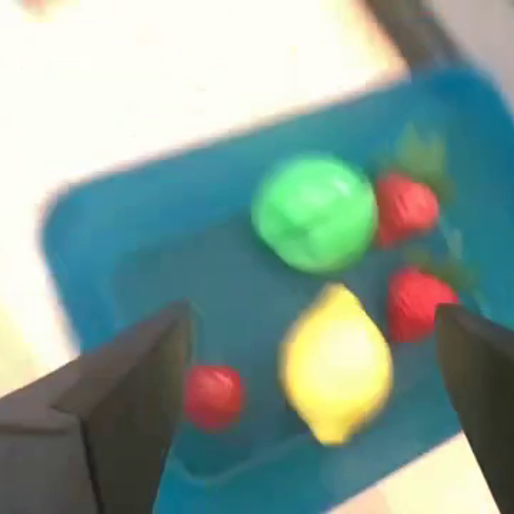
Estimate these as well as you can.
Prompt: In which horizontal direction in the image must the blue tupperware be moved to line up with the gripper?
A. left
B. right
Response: B

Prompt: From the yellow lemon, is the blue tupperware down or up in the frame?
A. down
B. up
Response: B

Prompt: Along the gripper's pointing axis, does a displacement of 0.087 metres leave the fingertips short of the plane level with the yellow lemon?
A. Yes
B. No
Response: B

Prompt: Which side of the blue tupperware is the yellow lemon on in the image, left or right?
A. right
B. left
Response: A

